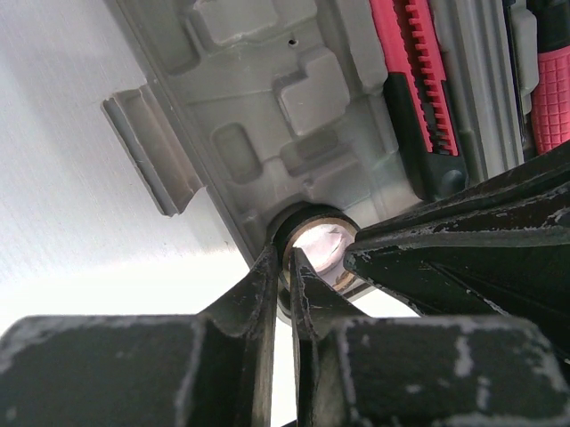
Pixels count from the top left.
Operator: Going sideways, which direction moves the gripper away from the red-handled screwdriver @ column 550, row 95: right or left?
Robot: Left.
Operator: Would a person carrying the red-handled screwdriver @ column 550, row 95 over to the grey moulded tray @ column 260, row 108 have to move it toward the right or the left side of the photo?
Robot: Left.
